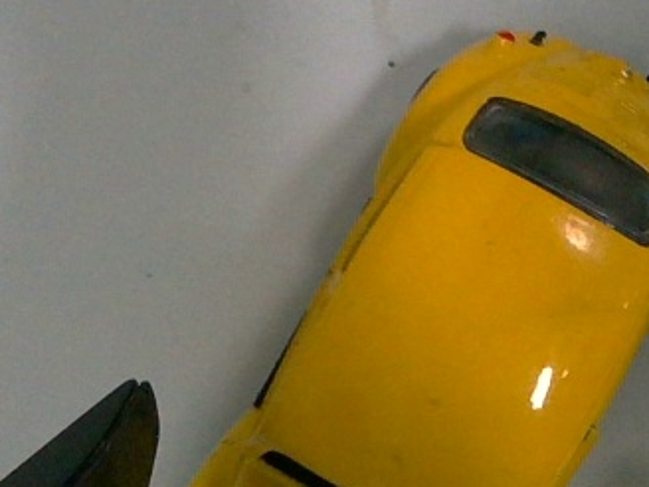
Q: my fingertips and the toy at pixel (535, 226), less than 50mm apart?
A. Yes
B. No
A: A. Yes
